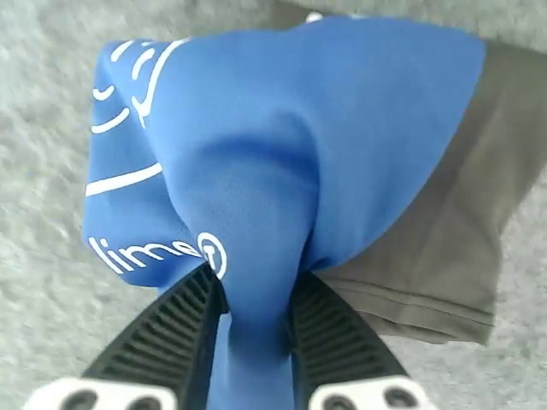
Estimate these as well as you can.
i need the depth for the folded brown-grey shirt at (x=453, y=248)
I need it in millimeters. 208mm
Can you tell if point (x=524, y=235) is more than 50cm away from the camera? No
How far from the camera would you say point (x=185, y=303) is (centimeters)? 10.4cm
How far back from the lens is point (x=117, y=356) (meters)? 0.085m
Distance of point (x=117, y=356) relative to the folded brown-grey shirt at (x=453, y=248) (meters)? 0.178m
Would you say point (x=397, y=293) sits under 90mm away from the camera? No
